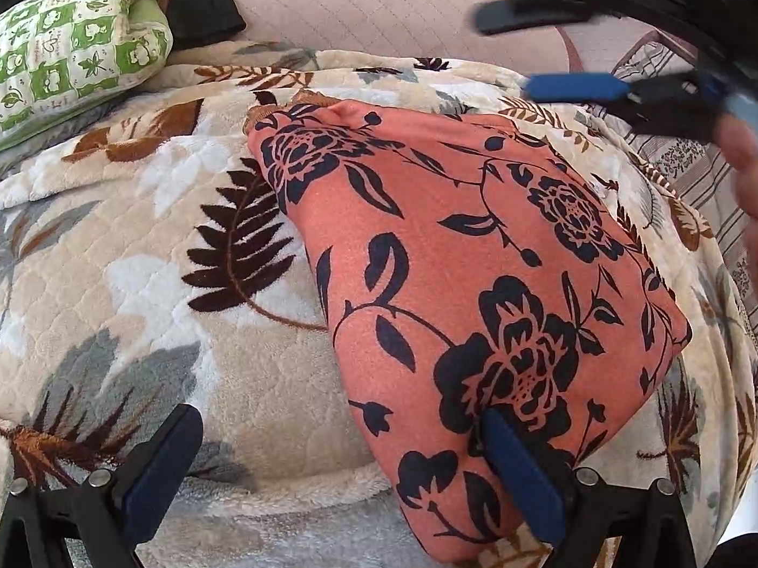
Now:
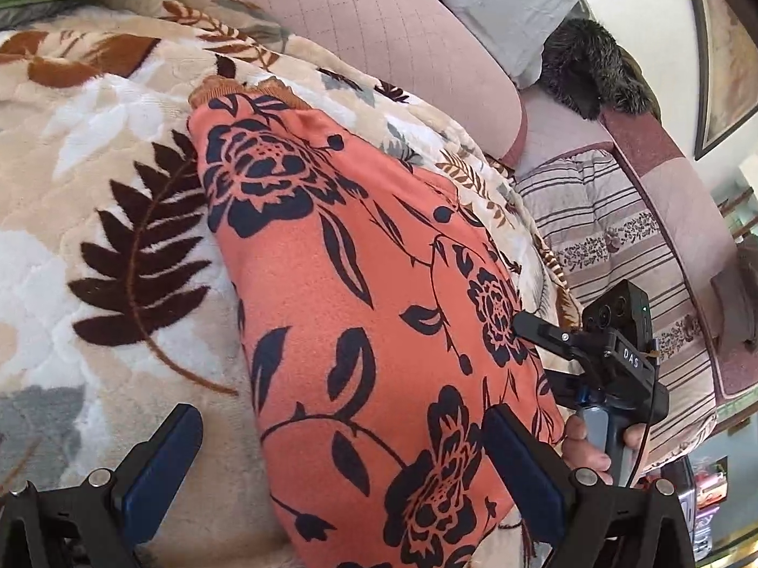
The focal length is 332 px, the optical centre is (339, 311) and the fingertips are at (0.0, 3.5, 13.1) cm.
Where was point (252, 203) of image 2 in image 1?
[297, 177]
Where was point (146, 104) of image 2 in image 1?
[212, 148]
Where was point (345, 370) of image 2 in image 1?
[378, 265]
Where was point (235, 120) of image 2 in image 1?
[277, 130]
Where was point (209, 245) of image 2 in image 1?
[288, 226]
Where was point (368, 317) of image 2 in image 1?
[398, 224]
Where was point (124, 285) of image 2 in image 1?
[225, 269]
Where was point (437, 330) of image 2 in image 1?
[489, 232]
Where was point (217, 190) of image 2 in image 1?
[277, 182]
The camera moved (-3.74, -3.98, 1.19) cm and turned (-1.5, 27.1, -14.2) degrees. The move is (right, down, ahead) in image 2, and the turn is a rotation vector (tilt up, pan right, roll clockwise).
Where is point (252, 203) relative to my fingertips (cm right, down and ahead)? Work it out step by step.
Same point in image 1: (297, 177)
Lens distortion: small
With the camera's turn undone = (297, 177) rotated by (1.5, -27.1, 14.2) degrees = (159, 114)
Disparity in x = 159 - 252 = -93 px
Pixels from centre = 159 - 339 = -180 px
Depth = (focal length * move right - pixels from centre * move ahead) / disparity = (332 * (-3.74) - (-180) * 1.19) / (-93) = (-1241.68 - (-214.2)) / (-93) = -1027.48 / (-93) = 11.0 cm
Right of the camera ~ -3.1 cm
Down from the camera ~ -3.9 cm
From the fingertips = (right, down, depth) - fingertips = (-3.1, -3.9, 11.0) - (0.0, 3.5, 13.1) = (-3.1, -7.4, -2.1) cm
Between the fingers? no
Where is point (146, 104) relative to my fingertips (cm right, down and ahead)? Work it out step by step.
Same point in image 1: (212, 148)
Lens distortion: too large to triangulate
Depth ~ 14.5 cm
Right of the camera ~ -11.6 cm
Down from the camera ~ -12.4 cm
From the fingertips = (right, down, depth) - fingertips = (-11.6, -12.4, 14.5) - (0.0, 3.5, 13.1) = (-11.6, -15.9, 1.4) cm
Between the fingers? no
